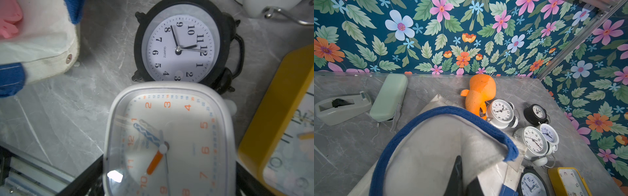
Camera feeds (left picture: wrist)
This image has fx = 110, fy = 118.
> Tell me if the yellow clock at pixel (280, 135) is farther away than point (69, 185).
yes
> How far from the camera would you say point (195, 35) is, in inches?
roughly 4.6 in
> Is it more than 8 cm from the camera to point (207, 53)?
yes
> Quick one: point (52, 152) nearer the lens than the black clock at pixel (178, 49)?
no
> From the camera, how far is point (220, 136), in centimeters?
roughly 7.6 cm
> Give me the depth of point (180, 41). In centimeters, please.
roughly 12.3 cm
